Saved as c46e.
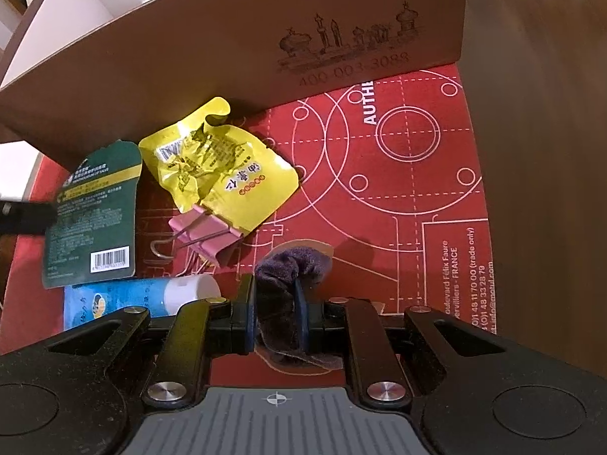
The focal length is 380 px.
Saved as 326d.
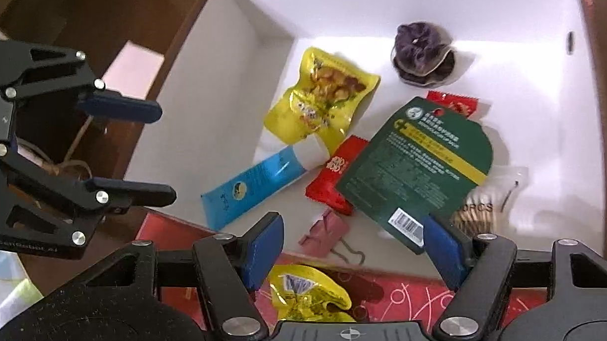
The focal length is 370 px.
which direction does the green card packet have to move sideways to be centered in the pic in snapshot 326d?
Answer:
Left
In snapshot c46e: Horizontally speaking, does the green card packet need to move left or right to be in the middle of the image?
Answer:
Right
